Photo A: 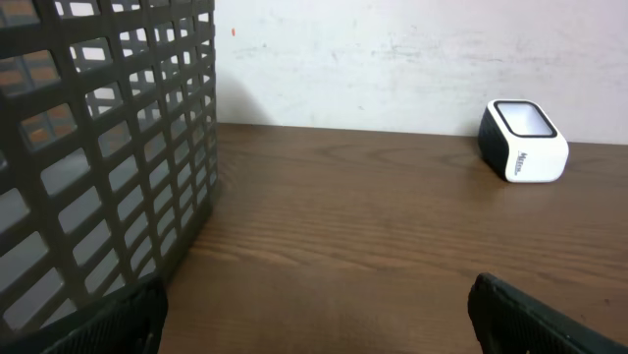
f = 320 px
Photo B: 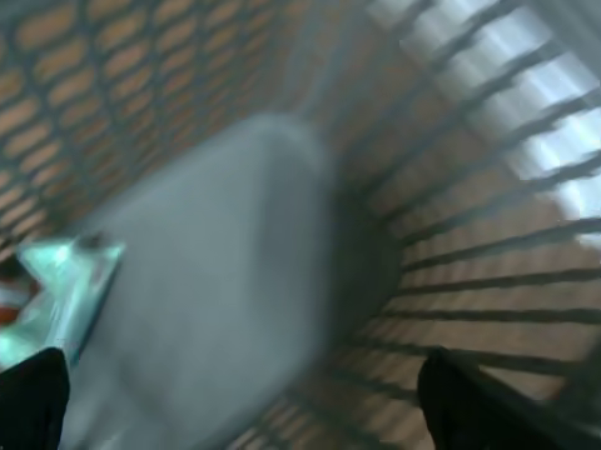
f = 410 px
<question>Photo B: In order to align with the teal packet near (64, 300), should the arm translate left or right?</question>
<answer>Left</answer>
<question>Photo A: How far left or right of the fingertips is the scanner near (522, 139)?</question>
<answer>27.9 centimeters right</answer>
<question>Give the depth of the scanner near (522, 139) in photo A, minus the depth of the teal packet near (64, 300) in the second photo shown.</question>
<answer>11.7 centimeters</answer>
